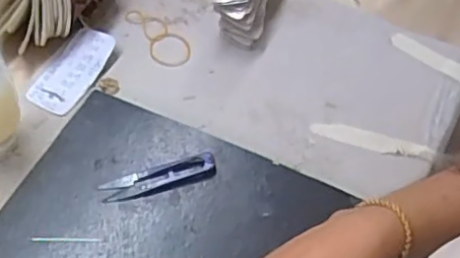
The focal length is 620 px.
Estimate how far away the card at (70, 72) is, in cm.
64.6
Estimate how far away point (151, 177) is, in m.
0.54
